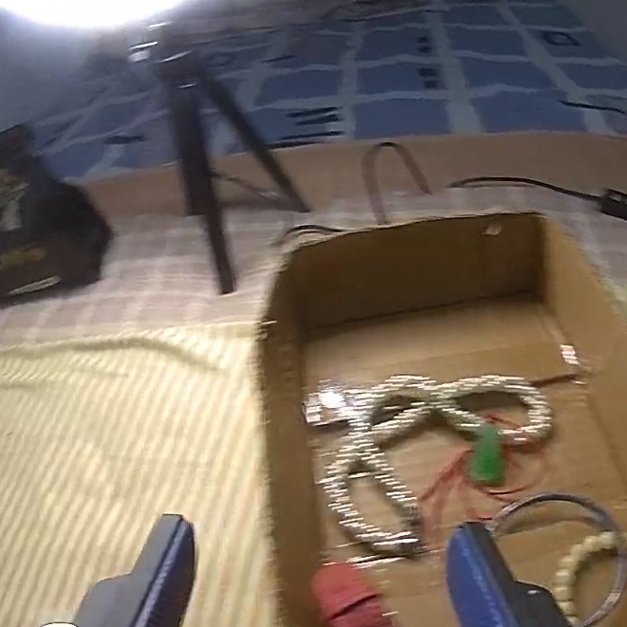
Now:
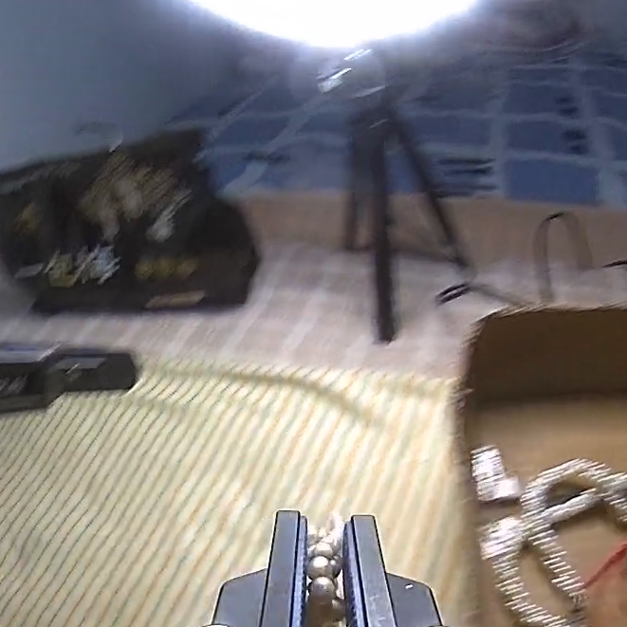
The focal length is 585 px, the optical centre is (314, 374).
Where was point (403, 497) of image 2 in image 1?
[238, 434]
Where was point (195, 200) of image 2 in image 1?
[34, 189]
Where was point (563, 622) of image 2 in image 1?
[403, 536]
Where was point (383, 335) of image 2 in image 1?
[224, 286]
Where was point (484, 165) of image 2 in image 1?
[332, 112]
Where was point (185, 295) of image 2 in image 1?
[42, 281]
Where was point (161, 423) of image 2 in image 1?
[24, 402]
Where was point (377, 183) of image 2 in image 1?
[199, 143]
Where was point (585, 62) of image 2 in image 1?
[447, 1]
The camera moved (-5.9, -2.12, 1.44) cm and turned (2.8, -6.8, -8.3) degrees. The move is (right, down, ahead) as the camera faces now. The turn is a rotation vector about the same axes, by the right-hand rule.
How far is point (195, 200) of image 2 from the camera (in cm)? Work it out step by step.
Same point in image 1: (34, 189)
Lens distortion: too large to triangulate
Depth by eye ≈ 42.3 cm
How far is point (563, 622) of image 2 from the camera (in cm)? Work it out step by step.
Same point in image 1: (403, 536)
Lens distortion: too large to triangulate
Depth by eye ≈ 24.0 cm
